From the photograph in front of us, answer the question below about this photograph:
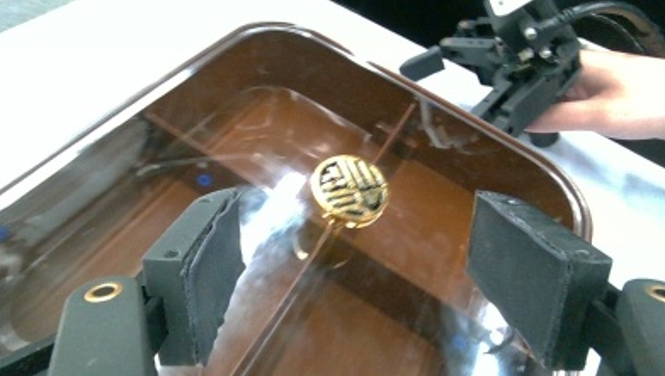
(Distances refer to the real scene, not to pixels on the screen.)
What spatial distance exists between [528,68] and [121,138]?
0.869 ft

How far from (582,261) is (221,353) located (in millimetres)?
174

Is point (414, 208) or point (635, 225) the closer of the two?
point (414, 208)

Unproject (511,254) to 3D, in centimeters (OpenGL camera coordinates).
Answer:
(4.1, -1.5, -8.6)

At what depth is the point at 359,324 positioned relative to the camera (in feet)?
0.70

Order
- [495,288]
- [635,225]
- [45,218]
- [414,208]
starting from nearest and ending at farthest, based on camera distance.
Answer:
[495,288] → [45,218] → [414,208] → [635,225]

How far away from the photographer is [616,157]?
0.36m

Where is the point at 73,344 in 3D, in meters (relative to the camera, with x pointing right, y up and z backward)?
(-0.038, -0.023, -0.053)

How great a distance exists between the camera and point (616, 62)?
0.26m

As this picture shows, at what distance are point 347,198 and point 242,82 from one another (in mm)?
173

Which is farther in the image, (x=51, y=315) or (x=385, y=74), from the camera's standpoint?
(x=385, y=74)

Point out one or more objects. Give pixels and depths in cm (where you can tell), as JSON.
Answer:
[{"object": "brown-tinted glass lid", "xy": [218, 143]}, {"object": "round gold knob", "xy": [349, 191], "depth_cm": 15.5}]

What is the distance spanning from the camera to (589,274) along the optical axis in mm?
67

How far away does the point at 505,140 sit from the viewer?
242 millimetres

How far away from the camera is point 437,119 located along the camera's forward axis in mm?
256

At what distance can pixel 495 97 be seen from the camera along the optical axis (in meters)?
0.27

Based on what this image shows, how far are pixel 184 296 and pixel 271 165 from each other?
195 millimetres

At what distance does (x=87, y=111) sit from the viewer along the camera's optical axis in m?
0.26
